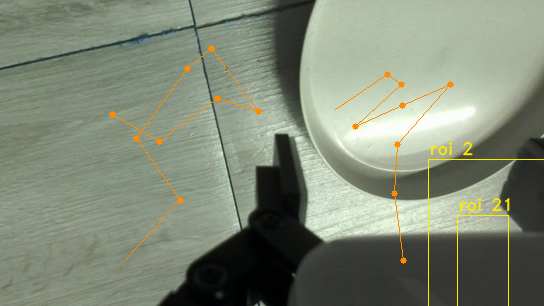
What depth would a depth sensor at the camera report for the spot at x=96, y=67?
Estimated at 23.5 centimetres.
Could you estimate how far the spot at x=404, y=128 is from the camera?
32.8 centimetres from the camera.
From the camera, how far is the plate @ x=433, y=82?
Maybe 31.5 centimetres.
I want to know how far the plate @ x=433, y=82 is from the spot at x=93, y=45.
Best guess: 25.6 centimetres.
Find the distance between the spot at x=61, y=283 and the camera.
The spot at x=61, y=283 sits about 30.3 centimetres away.
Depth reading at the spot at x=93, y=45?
It's roughly 22.8 centimetres from the lens.
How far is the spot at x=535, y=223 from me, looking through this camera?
Approximately 13.9 centimetres.
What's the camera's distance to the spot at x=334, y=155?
Its depth is about 31.9 centimetres.
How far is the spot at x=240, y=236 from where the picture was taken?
I'd estimate 10.7 centimetres.
